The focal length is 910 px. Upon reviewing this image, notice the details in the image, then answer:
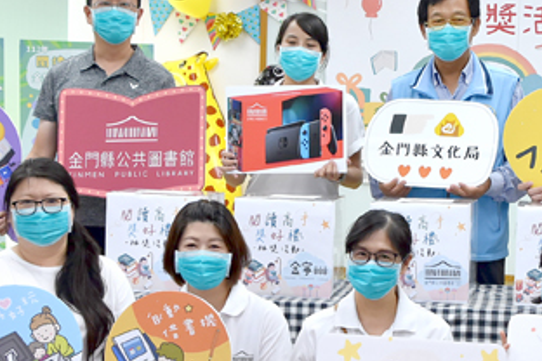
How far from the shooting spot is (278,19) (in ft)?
18.8

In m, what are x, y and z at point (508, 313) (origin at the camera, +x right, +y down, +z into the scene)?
(0.72, 0.41, 2.70)

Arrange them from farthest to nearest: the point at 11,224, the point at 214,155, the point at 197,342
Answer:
the point at 214,155
the point at 11,224
the point at 197,342

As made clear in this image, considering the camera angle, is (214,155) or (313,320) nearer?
(313,320)

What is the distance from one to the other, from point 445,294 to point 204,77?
323 cm

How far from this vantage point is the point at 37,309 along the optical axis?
8.16 ft

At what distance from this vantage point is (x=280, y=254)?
3.00 metres

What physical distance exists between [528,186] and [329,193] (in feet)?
2.40

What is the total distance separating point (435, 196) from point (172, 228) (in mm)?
984

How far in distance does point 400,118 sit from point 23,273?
1235mm

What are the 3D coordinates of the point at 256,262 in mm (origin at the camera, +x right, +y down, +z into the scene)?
(-45, 270, 3009)

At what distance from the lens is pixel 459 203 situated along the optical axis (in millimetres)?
2847

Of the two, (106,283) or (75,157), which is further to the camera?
(75,157)

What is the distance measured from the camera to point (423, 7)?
3129 mm

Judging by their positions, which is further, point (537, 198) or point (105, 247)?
point (105, 247)

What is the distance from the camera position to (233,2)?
19.2ft

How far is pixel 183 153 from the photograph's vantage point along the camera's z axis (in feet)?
10.6

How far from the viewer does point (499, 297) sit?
114 inches

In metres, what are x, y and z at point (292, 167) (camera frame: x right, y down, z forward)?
(0.08, -0.04, 3.09)

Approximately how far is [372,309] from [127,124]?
1142mm

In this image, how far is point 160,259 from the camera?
3036mm

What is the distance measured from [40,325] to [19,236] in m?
0.31

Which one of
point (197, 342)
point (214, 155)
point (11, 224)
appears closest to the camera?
point (197, 342)
